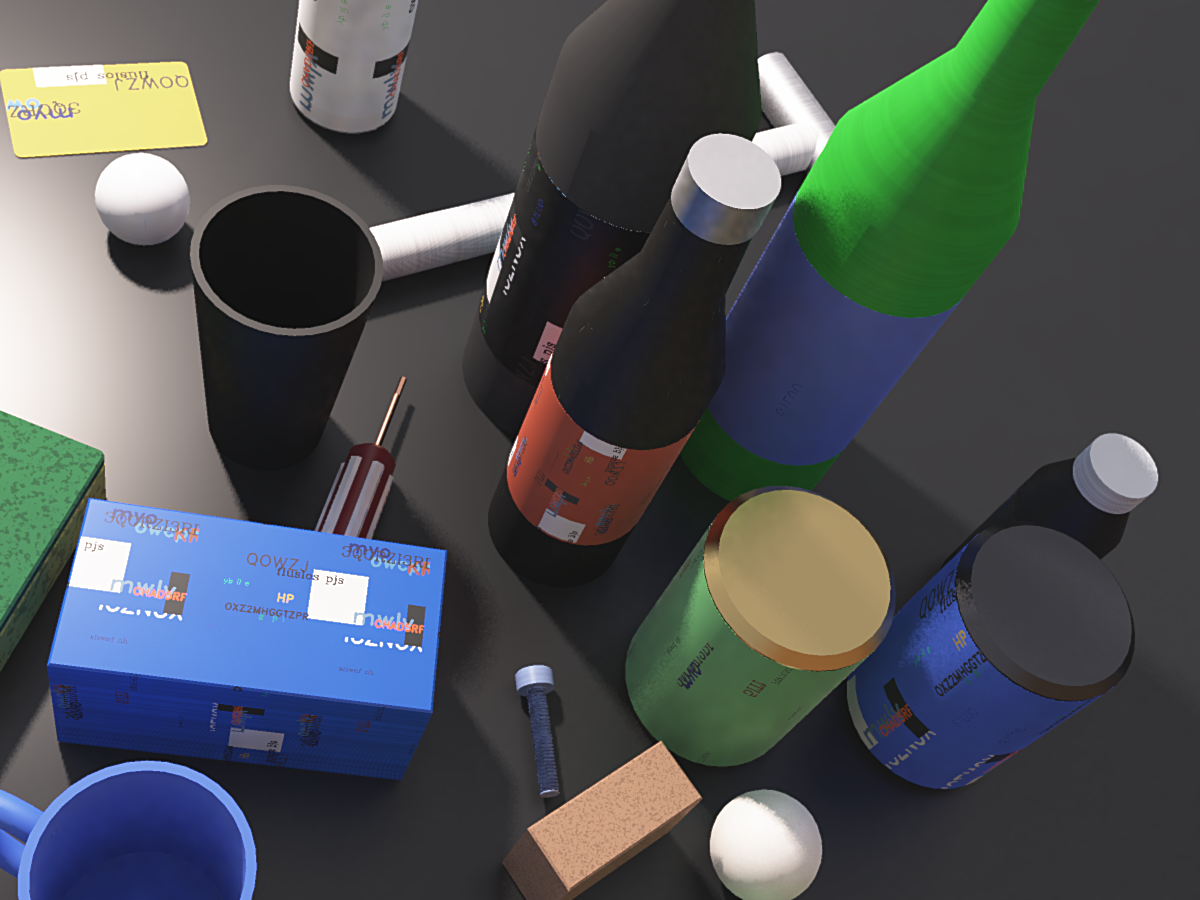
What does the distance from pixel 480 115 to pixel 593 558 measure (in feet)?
0.886

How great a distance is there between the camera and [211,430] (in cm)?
59.7

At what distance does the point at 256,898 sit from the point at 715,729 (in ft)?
0.589

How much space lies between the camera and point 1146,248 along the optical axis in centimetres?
82.5

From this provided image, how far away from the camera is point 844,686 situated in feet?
2.042

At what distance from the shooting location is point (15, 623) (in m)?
0.522

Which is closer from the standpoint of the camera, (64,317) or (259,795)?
(259,795)

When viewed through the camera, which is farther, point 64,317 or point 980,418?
point 980,418

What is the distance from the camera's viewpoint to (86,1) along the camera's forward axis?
2.327 feet

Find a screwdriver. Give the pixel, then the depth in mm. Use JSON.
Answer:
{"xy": [361, 485], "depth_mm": 586}

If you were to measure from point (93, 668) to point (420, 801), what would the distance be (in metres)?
0.140

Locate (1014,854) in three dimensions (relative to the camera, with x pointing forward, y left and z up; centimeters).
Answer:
(60.2, -17.4, -17.0)

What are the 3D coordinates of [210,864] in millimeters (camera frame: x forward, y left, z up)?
(495, 135, -143)

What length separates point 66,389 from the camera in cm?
59.7

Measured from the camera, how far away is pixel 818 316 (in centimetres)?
54.8

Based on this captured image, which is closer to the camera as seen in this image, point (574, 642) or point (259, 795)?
point (259, 795)

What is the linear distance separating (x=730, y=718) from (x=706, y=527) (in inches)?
4.91

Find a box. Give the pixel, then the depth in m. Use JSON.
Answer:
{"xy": [246, 642], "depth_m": 0.485}

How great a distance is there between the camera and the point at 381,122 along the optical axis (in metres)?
0.710
